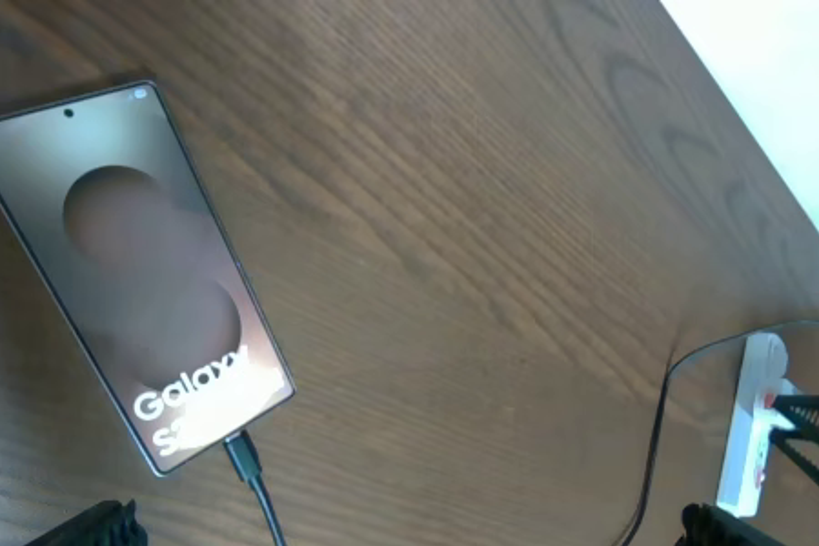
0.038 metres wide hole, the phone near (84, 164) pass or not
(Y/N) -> N
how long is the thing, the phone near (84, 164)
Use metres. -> 0.159
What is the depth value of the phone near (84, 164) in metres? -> 0.242
